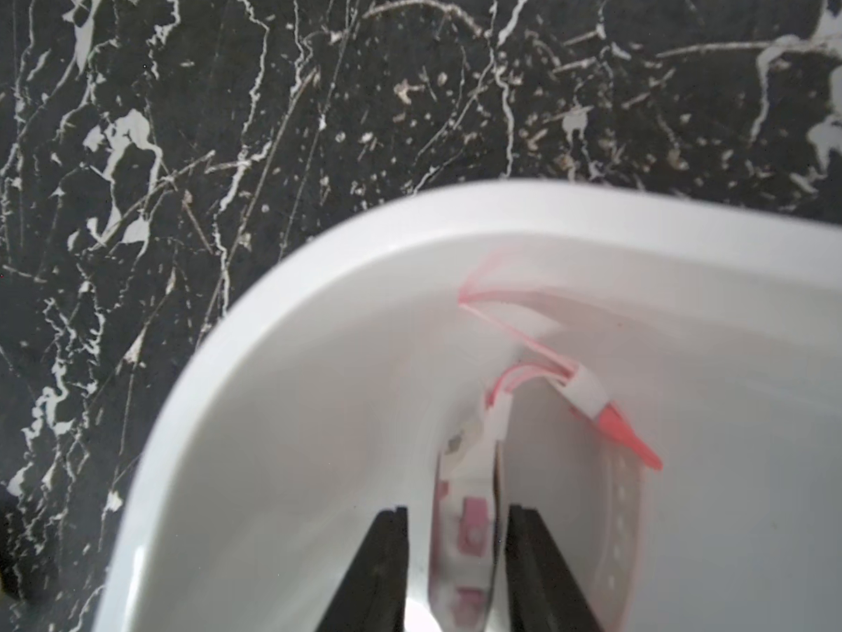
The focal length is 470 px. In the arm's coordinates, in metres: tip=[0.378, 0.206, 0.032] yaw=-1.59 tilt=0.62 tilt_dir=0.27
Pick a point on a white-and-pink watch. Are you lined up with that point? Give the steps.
White-and-pink watch: at (467, 531)
Going straight down, the gripper lands at: (486, 536)
Offset right in the picture ≈ -0.001 m
Offset up in the picture ≈ 0.007 m
Picture right, in the arm's axes = (cos(yaw), sin(yaw)) = (cos(-1.59), sin(-1.59)) = (-0.019, -1.000)
Picture up, in the arm's axes = (-sin(yaw), cos(yaw)) = (1.000, -0.019)
Move = offset right · picture right + offset up · picture up = -0.001 · (-0.019, -1.000) + 0.007 · (1.000, -0.019) = (0.007, 0.001) m
Goal = tip + move = (0.378, 0.206) + (0.007, 0.001) = (0.385, 0.207) m
Length of the move = √(0.007² + 0.001²) = 0.007 m
Lined up (within 0.02 m)? 0.007 < 0.02, so yes
